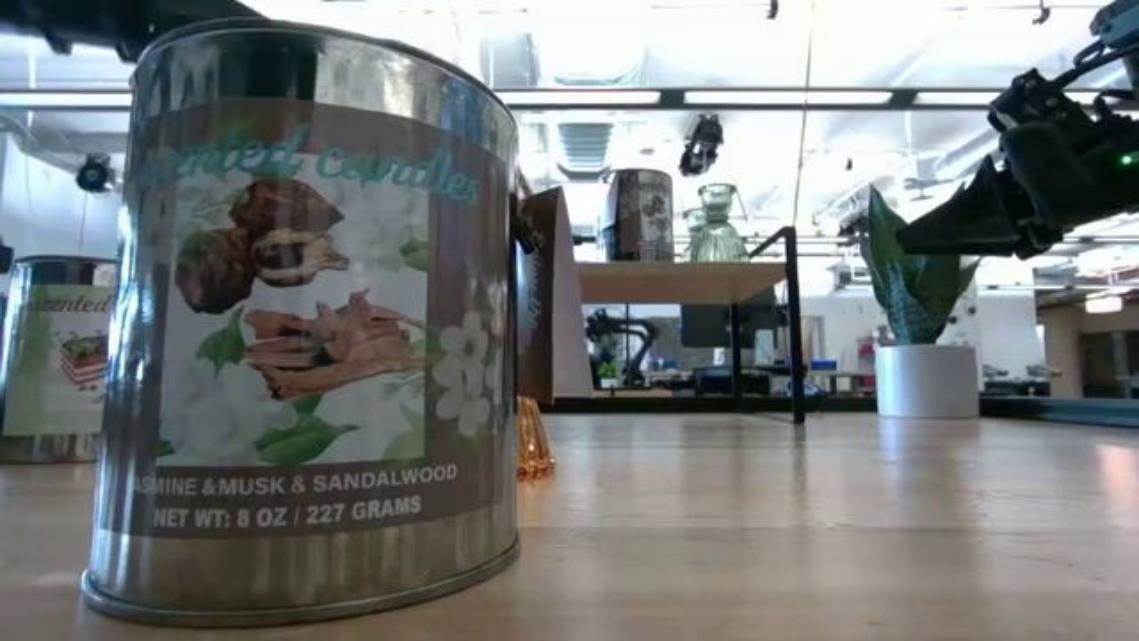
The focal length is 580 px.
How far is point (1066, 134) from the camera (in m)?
0.39
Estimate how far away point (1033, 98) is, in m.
0.39
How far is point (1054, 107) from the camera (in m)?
0.38
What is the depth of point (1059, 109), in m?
0.39
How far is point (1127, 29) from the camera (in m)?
0.37
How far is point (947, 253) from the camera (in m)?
0.47
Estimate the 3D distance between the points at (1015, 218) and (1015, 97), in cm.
9.2
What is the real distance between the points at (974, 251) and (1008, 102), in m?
0.11
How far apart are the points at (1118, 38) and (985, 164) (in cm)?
11.4
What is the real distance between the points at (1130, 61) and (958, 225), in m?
0.14
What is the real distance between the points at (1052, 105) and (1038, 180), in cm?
8.0
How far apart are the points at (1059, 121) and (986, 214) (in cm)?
7.3
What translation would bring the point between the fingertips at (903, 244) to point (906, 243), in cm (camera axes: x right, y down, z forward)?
-1.3, 0.2, -2.8
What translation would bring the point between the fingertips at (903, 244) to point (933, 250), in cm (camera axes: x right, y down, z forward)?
3.1, 0.3, 1.0
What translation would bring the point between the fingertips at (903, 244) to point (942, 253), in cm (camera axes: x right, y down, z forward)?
3.6, 0.6, 0.7
